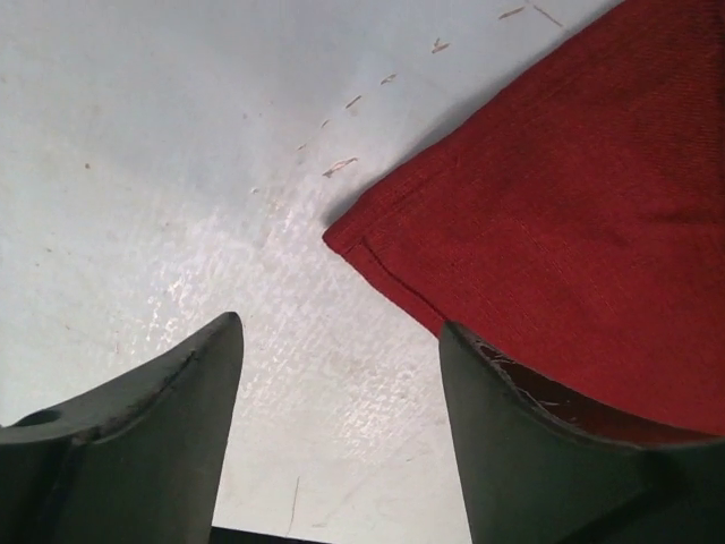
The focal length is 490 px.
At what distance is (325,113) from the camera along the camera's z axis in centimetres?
13.7

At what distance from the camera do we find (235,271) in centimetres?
17.0

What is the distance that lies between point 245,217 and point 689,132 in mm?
138

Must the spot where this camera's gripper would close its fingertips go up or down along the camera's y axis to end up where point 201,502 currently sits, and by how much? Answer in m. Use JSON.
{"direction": "down", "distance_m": 0.034}

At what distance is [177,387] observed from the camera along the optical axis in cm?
9.3

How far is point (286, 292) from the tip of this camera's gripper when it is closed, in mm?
37

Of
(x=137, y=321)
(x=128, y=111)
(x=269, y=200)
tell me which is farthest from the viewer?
(x=137, y=321)

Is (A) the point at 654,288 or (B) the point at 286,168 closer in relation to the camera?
(B) the point at 286,168

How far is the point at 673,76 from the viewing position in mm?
137

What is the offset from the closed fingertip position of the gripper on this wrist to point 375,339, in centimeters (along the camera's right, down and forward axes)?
(1.3, 0.9, 4.9)

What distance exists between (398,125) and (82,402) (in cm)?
10.6

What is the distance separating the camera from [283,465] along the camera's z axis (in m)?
0.25

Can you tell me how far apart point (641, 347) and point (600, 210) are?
81 mm

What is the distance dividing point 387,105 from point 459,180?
3.3 centimetres

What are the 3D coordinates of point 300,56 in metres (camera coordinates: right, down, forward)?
(-0.016, -0.056, 0.126)

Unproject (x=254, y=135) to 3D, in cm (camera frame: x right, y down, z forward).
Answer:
(-3.1, -3.9, 13.9)

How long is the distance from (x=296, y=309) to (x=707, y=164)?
14.5cm

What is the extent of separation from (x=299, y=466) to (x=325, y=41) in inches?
8.26

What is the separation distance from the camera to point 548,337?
0.20 m

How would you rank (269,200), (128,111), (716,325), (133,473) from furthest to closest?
(716,325) > (269,200) > (128,111) > (133,473)

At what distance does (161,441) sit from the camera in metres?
0.09

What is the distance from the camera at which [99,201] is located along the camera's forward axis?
5.79 inches

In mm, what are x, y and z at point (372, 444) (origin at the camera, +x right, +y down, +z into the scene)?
(5, 88, 249)

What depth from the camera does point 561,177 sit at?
15.5 centimetres

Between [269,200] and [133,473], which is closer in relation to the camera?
[133,473]

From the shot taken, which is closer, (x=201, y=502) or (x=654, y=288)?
(x=201, y=502)

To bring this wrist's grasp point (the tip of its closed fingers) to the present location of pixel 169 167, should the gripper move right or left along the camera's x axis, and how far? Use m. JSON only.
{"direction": "left", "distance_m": 0.050}
